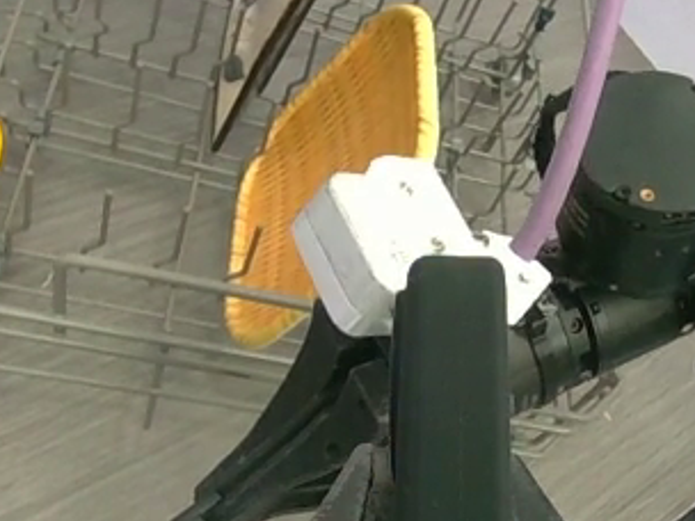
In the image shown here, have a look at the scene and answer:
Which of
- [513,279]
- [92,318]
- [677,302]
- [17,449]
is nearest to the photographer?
[513,279]

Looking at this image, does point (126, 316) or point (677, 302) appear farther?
point (126, 316)

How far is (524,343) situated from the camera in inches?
12.35

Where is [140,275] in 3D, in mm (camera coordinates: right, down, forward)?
(-89, 7, 406)

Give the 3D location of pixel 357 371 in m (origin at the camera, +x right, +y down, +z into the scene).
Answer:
(0.004, 0.037, 0.296)

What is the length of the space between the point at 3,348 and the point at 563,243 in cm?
41.1

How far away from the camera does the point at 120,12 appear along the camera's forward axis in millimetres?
772

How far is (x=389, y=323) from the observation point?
24.4cm

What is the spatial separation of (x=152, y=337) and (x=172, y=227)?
0.759ft

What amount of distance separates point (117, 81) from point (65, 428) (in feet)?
0.945

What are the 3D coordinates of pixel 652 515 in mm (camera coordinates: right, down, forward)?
(231, 193, 645)

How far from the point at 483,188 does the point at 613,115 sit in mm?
495

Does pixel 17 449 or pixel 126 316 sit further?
pixel 126 316

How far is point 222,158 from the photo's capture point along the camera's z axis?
713mm

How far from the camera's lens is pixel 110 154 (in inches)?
27.03

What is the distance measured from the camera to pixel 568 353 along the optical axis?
1.036 feet

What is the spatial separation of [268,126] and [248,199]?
5.4 centimetres

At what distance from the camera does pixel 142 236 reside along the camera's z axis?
65.8 centimetres

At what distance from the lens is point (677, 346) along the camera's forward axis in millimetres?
748

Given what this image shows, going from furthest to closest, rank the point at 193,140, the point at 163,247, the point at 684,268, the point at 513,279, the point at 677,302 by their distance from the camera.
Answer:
the point at 193,140, the point at 163,247, the point at 677,302, the point at 684,268, the point at 513,279

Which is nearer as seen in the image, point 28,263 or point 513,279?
point 513,279

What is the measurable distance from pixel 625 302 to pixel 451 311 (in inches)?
8.97

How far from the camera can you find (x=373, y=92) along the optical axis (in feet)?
1.901
